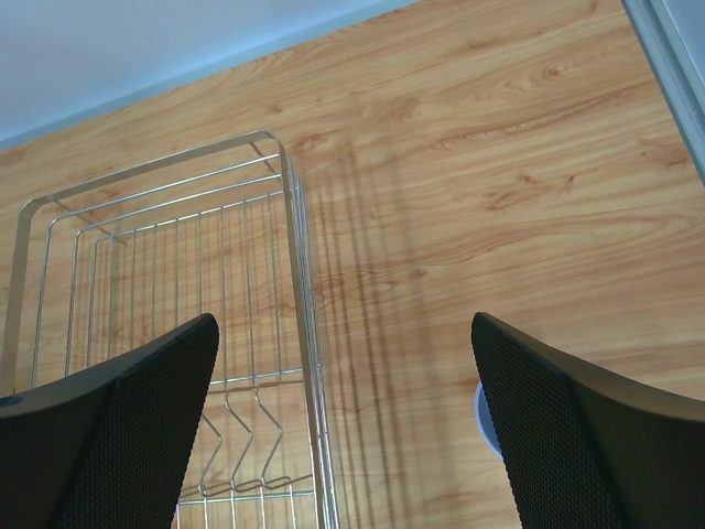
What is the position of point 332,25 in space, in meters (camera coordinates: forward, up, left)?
(0.551, 0.308, 0.020)

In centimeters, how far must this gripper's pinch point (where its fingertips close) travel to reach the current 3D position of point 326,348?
29.2

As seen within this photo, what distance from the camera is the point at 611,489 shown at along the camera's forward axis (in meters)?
0.07

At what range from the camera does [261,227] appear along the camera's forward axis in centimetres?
49.1

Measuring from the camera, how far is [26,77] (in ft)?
1.89

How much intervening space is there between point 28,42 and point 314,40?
0.36 m

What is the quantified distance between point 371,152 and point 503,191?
0.15 m

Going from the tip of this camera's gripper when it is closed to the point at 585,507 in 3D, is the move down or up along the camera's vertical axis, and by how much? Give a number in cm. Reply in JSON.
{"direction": "down", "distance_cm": 2.6}

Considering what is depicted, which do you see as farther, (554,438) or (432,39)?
(432,39)

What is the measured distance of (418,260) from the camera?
430 mm

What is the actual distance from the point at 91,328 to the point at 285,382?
0.27m

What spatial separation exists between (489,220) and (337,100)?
9.10 inches

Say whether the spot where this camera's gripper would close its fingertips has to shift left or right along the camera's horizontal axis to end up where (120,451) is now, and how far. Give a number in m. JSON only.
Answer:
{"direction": "left", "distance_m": 0.045}

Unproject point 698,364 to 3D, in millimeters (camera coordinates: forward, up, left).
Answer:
(343, -83, -286)

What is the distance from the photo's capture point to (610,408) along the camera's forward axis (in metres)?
0.07

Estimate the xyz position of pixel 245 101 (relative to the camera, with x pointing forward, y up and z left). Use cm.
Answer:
(54.6, 20.6, 13.2)

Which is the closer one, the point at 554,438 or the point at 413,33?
the point at 554,438

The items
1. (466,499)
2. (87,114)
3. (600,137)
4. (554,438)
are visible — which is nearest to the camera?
(554,438)

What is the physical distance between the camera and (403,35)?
1.656ft

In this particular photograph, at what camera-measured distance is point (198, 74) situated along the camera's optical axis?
23.35 inches

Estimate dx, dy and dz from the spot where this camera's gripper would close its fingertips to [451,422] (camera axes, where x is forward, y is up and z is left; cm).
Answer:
(23.4, -12.4, -9.4)

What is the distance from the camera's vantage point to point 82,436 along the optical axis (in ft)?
0.24

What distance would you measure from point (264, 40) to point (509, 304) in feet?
1.53

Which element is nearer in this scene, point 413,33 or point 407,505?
point 407,505

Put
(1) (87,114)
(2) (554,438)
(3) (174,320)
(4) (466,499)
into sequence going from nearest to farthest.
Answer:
(2) (554,438) < (4) (466,499) < (3) (174,320) < (1) (87,114)

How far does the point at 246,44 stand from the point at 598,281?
20.51 inches

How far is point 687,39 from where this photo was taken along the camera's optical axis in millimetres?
421
